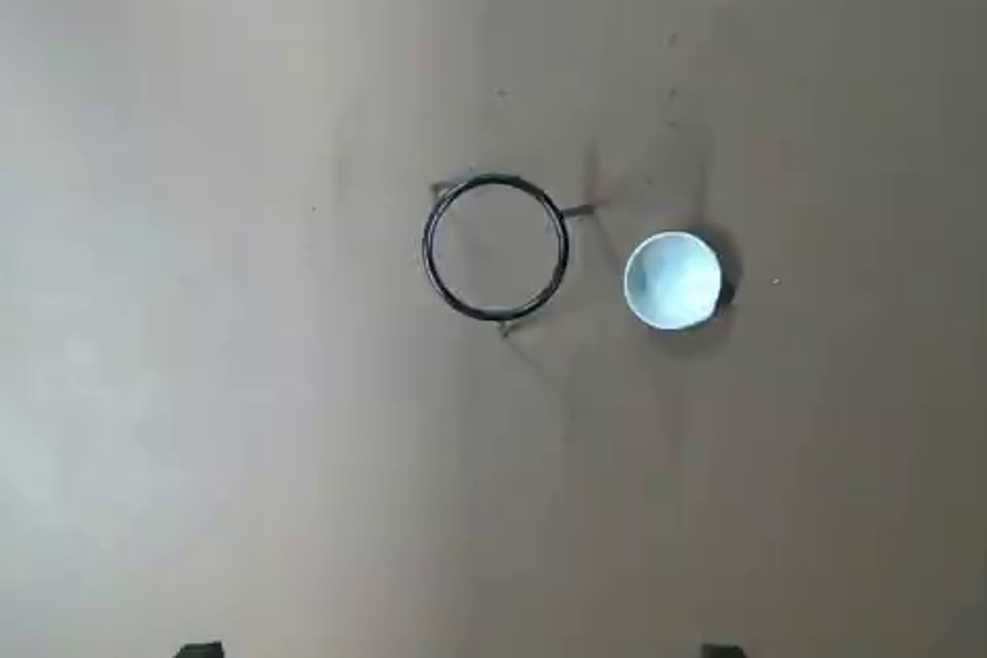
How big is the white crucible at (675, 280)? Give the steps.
Real size ≈ 6.8 cm
Edge pixels: (623, 280), (723, 280)
Size in pixels = 723 − 623 = 100 px
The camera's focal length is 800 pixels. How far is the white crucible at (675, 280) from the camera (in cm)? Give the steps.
Depth = focal length × real size ÷ size in pixels = 800 × 6.8 ÷ 100 = 54.4 cm
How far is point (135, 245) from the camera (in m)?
0.58
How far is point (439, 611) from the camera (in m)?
0.62
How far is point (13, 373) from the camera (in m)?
0.60
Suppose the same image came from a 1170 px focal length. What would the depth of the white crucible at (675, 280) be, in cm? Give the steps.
Depth = focal length × real size ÷ size in pixels = 1170 × 6.8 ÷ 100 = 79.6 cm
